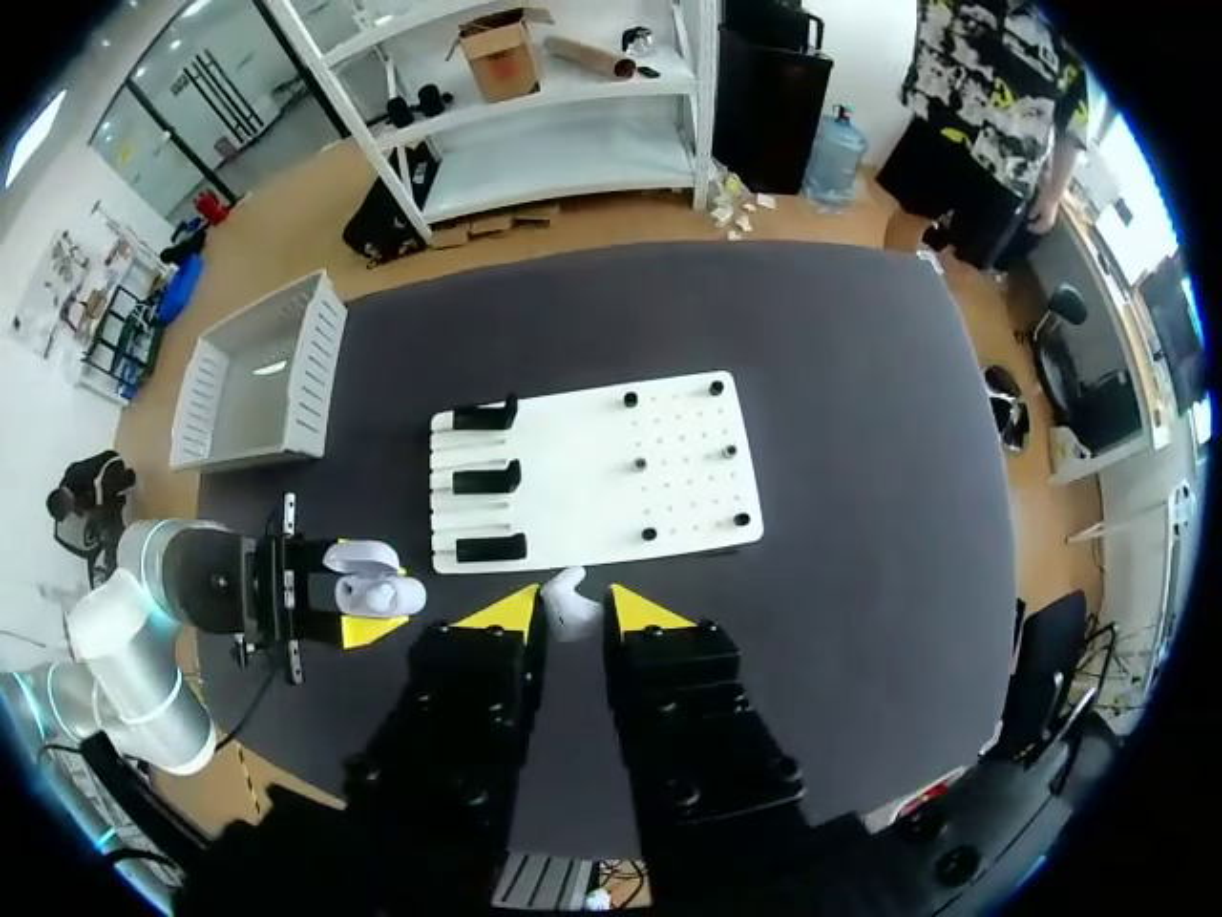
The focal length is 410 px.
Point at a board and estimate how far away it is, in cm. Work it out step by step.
Location: (650, 478)
Endpoints: (576, 391), (600, 565)
Size in pixels = sqrt((600 - 576)**2 + (565 - 391)**2) = 176 px
Actual size ~ 15.9 cm
Depth = focal length * actual size / size in pixels = 410 * 15.9 / 176 = 37.0 cm
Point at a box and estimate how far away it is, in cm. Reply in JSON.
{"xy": [258, 373], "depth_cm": 47.0}
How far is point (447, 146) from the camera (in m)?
1.429
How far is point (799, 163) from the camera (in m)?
1.138
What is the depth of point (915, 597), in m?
0.280
